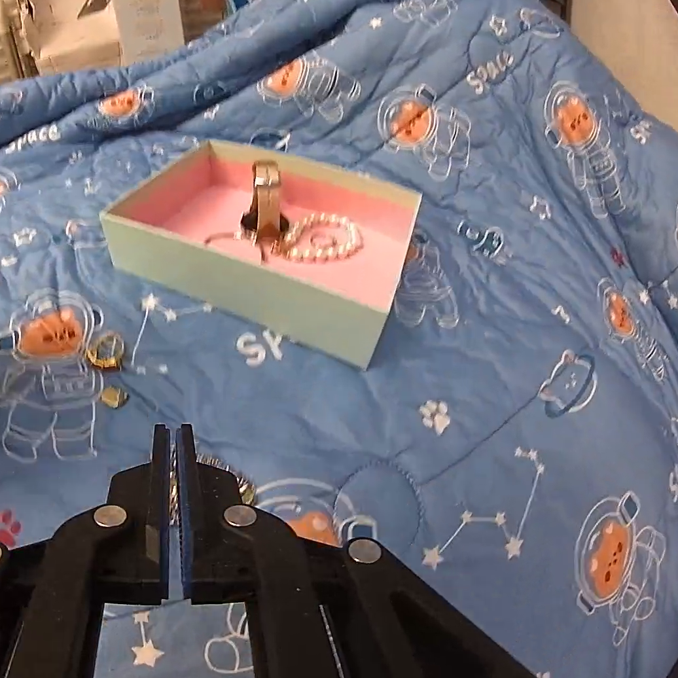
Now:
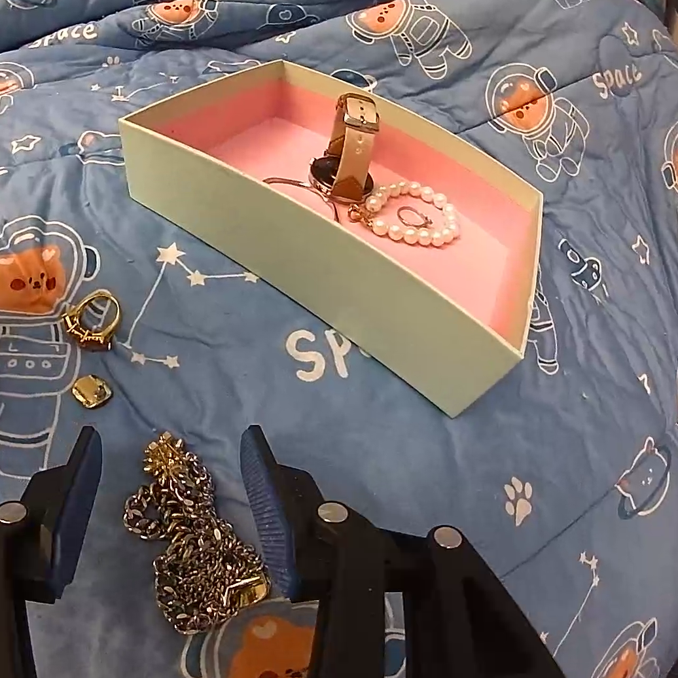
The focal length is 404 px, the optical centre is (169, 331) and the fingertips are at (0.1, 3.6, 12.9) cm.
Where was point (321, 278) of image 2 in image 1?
[255, 299]
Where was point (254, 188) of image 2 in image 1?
[198, 249]
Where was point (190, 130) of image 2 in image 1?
[149, 211]
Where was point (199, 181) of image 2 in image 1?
[160, 249]
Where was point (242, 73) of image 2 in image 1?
[180, 160]
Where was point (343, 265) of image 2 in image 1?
[269, 289]
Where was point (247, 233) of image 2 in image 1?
[199, 278]
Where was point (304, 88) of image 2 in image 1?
[229, 159]
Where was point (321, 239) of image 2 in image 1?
[252, 275]
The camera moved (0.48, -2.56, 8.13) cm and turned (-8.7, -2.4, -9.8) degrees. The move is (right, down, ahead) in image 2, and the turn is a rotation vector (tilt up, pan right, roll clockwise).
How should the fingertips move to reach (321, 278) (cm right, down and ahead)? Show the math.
Same point in image 1: (255, 299)
Lens distortion: too large to triangulate
Depth by eye ≈ 14.8 cm
Right of the camera ≈ 5.9 cm
Down from the camera ≈ -2.1 cm
Offset = (right, down, depth) − fingertips = (5.9, -2.1, 14.8) − (0.1, 3.6, 12.9) = (5.8, -5.7, 1.9) cm
Would closing now pinch that exact spot? no
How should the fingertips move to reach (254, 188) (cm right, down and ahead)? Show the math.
Same point in image 1: (198, 249)
Lens distortion: too large to triangulate
Depth by eye ≈ 14.3 cm
Right of the camera ≈ 3.2 cm
Down from the camera ≈ -5.4 cm
Offset = (right, down, depth) − fingertips = (3.2, -5.4, 14.3) − (0.1, 3.6, 12.9) = (3.1, -9.0, 1.4) cm
Would closing now pinch that exact spot? no
